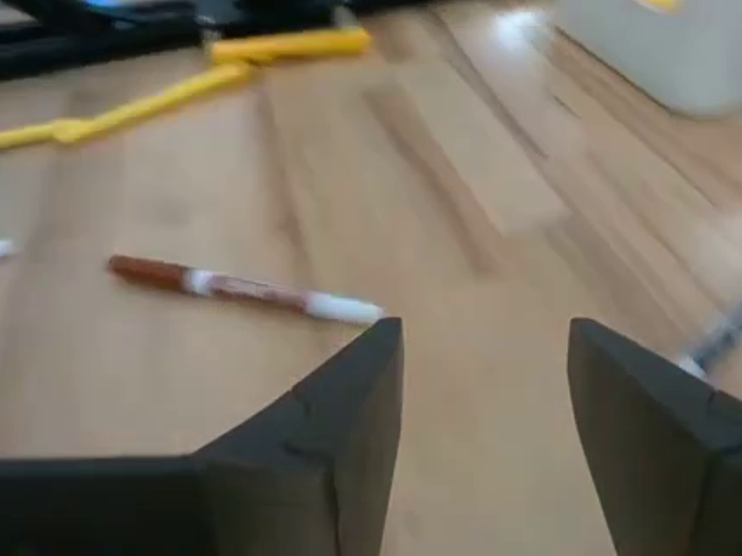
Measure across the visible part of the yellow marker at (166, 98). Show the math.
Real span ≈ 13.5 cm
Opposite edges: (60, 140), (249, 66)
Span in pixels = sqrt((249 - 60)^2 + (140 - 66)^2) = 203 px
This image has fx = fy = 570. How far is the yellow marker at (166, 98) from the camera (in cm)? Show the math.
Depth = focal length * real span / span in pixels = 570 * 13.5 / 203 = 37.9 cm
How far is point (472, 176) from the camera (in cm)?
31.8
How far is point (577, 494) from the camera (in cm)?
18.8
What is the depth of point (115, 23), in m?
0.447
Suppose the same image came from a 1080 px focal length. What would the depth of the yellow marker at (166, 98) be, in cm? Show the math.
Depth = focal length * real span / span in pixels = 1080 * 13.5 / 203 = 71.8 cm
